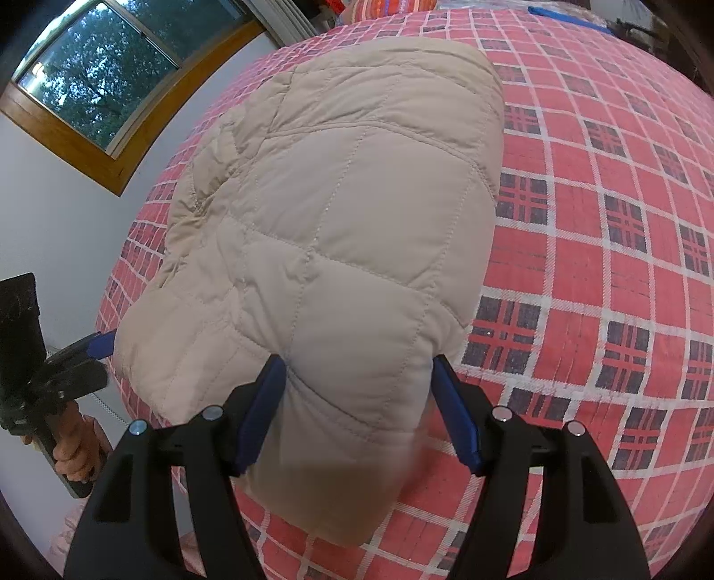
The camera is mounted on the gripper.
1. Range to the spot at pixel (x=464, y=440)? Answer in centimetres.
Its depth is about 7.3 cm.
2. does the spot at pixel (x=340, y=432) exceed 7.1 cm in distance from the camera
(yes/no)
yes
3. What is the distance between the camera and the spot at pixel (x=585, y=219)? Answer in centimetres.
Roughly 14.3 cm from the viewpoint.
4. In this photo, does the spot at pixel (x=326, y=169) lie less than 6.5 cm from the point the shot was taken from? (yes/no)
no
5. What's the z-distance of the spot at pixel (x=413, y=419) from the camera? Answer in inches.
About 4.5 in from the camera.
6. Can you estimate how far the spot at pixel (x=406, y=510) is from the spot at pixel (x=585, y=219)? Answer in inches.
Roughly 9.4 in in a straight line.
